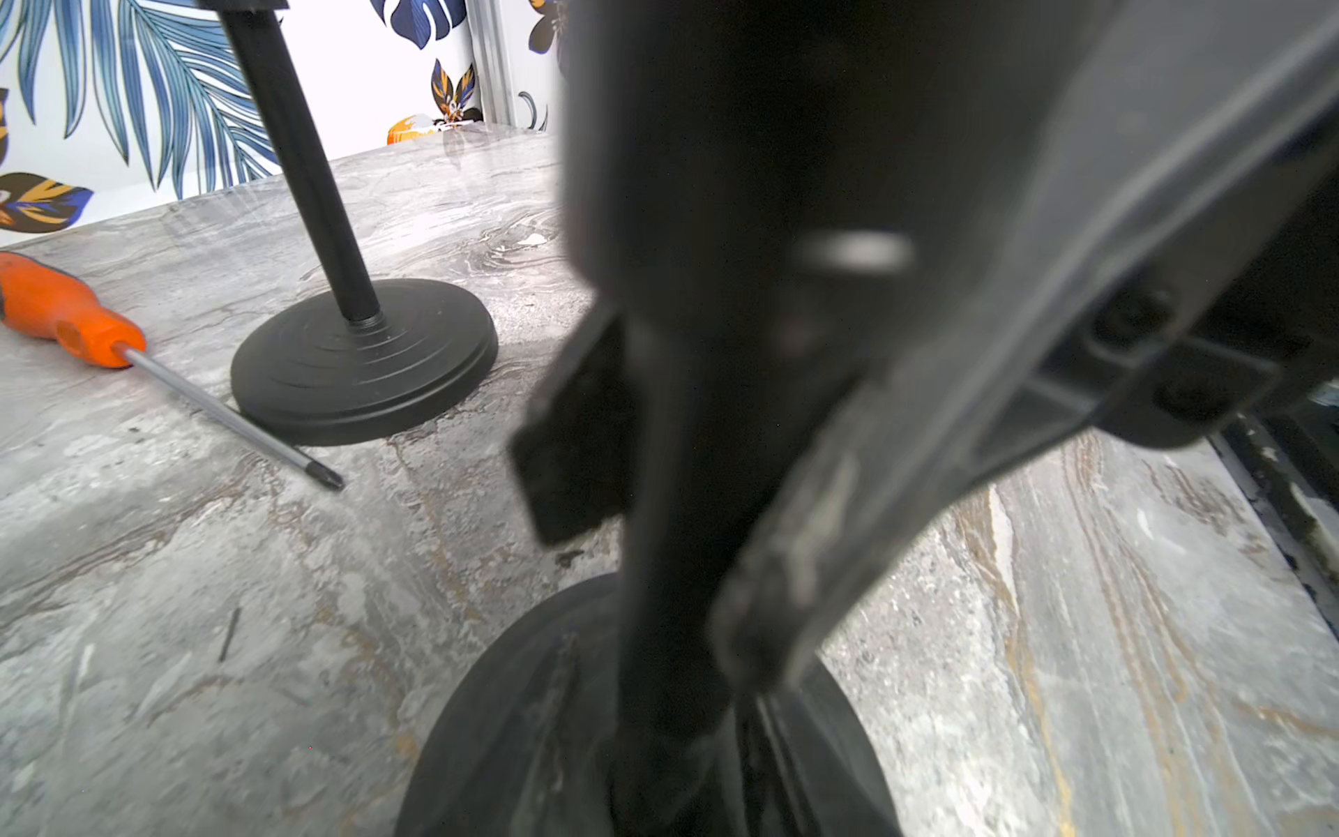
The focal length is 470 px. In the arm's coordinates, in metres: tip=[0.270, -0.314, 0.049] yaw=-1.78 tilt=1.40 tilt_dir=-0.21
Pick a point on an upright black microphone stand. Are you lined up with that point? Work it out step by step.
Upright black microphone stand: at (363, 355)
Where the gripper would land if lowered vertically: (656, 743)
Offset right in the image ≈ -0.132 m
Offset up in the image ≈ 0.130 m
Image right, in the arm's axes = (cos(yaw), sin(yaw)) = (cos(-1.78), sin(-1.78)) = (-0.208, -0.978)
Image up, in the arm's axes = (-sin(yaw), cos(yaw)) = (0.978, -0.208)
Move = offset right · image right + offset up · image up = -0.132 · (-0.208, -0.978) + 0.130 · (0.978, -0.208) = (0.155, 0.102) m
New position = tip + move = (0.270, -0.314) + (0.155, 0.102) = (0.425, -0.212) m
Length of the move = √(0.155² + 0.102²) = 0.186 m
Lined up (within 0.02 m)? 0.186 ≥ 0.02, so no
